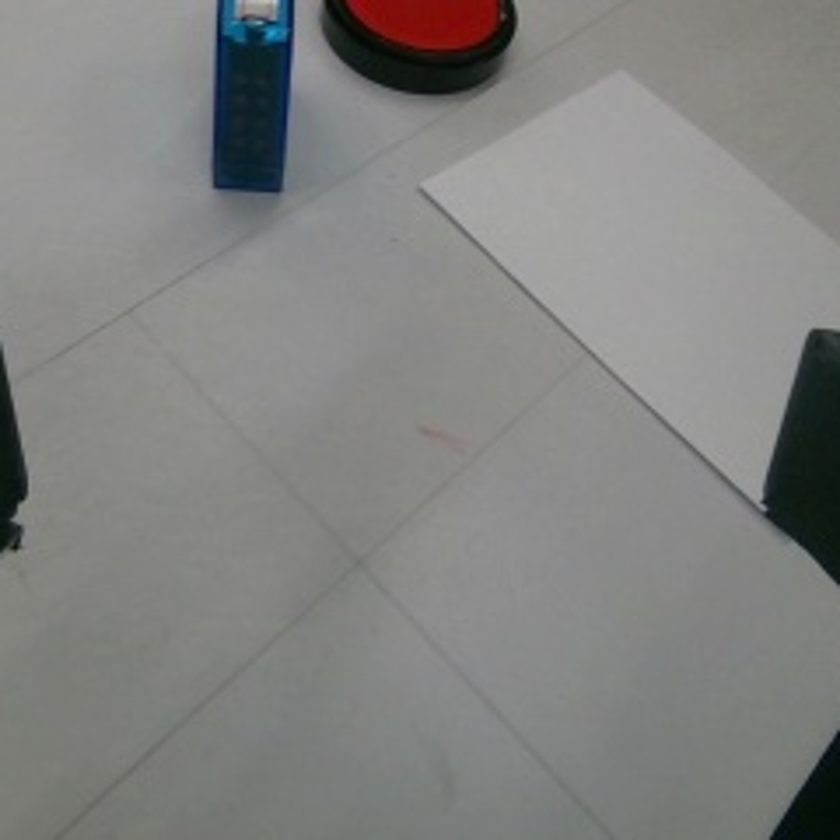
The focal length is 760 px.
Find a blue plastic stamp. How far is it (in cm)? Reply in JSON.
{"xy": [253, 50], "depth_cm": 19.4}
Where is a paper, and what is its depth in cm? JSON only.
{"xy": [666, 253], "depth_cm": 24.3}
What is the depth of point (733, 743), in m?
0.178
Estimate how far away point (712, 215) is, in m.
0.253
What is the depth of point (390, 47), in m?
0.251
